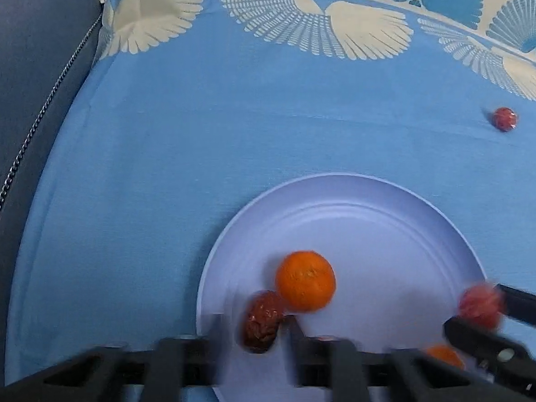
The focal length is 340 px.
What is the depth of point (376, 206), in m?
0.24
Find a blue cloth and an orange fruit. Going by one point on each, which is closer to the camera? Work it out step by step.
Blue cloth: at (172, 134), depth ≈ 27.7 cm
Orange fruit: at (304, 278), depth ≈ 19.4 cm
Depths: 19.4 < 27.7
Answer: orange fruit
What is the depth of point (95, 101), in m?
0.29
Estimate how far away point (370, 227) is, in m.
0.23
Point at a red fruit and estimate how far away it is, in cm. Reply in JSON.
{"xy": [483, 302], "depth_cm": 15.1}
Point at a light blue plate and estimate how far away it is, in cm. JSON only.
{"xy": [402, 263], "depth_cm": 22.3}
